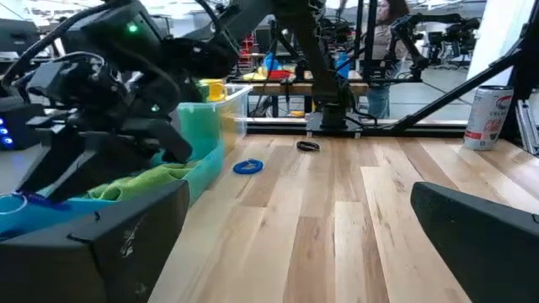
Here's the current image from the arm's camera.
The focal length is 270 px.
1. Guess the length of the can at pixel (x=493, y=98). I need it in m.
Approximately 0.149 m.
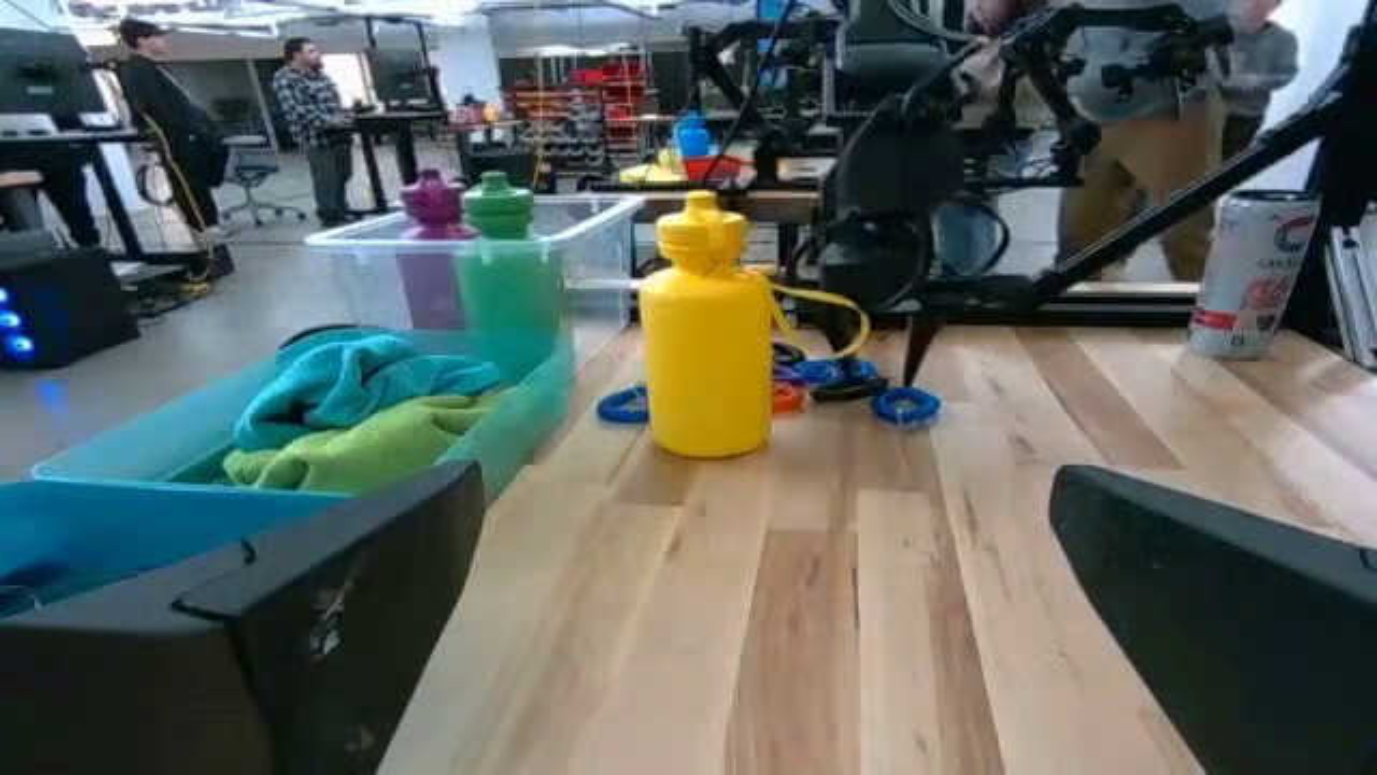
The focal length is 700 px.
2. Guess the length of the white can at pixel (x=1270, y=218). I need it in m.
Approximately 0.148 m.
